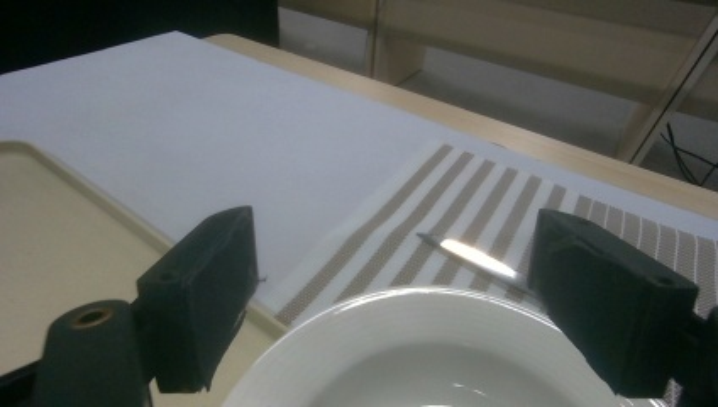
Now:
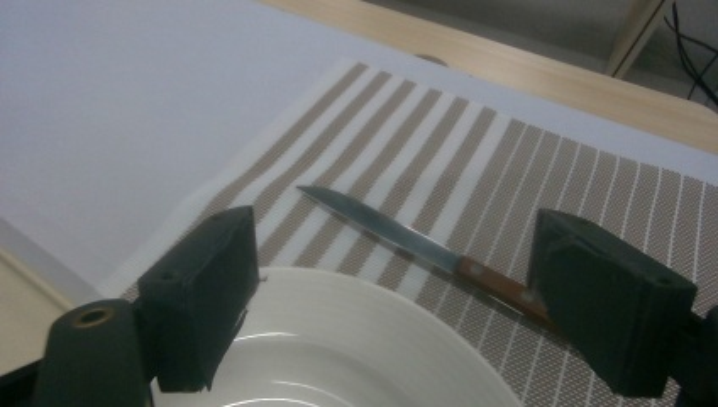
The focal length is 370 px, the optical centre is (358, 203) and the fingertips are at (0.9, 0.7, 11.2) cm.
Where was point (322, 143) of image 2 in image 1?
[429, 201]
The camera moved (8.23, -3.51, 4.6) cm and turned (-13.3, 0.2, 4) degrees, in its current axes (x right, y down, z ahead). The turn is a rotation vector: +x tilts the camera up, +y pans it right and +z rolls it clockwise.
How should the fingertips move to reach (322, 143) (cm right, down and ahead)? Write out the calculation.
In image 1: (429, 201)
Lens distortion: small
With the camera's turn undone = (429, 201) rotated by (13.3, -0.2, -4) degrees = (426, 108)
Disparity in x = 426 − 322 = 104 px
Pixels from centre = 426 − 358 = 68 px
Depth = (focal length × move right − pixels from centre × move ahead) / disparity = (370 × 8.23 − 68 × 4.6) / 104 = (3045.1 − 312.8) / 104 = 2732.3 / 104 = 26.3 cm
Right of the camera = (x − centre x) × depth / focal length = (322 − 358) × 26.3 / 370 = -2.6 cm
Down from the camera = (y − centre y) × depth / focal length = (143 − 203) × 26.3 / 370 = -4.3 cm
From the fingertips = (right, down, depth) − fingertips = (-2.6, -4.3, 26.3) − (0.9, 0.7, 11.2) = (-3.5, -5.0, 15.1) cm
Between the fingers? no
